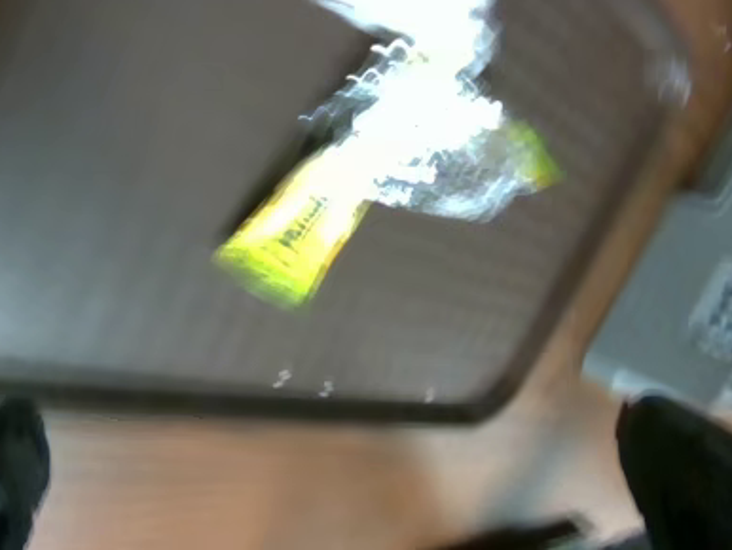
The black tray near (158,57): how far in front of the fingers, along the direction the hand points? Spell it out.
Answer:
six inches
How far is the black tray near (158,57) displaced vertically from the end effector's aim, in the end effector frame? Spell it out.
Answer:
one inch up
